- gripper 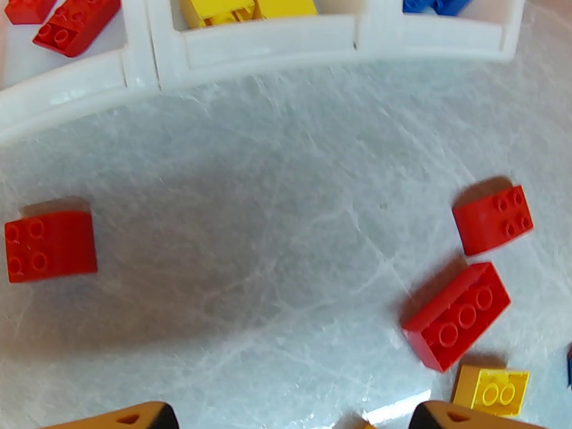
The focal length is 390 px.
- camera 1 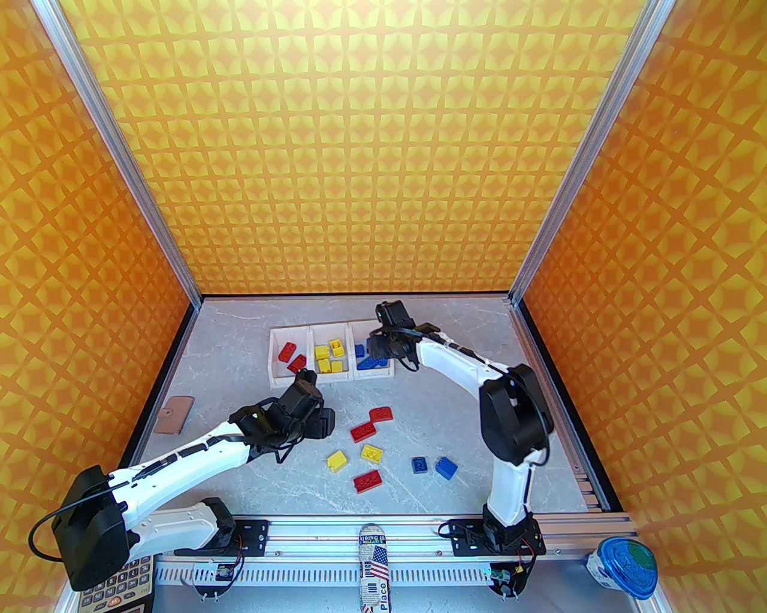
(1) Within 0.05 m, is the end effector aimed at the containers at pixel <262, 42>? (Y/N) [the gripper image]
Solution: N.
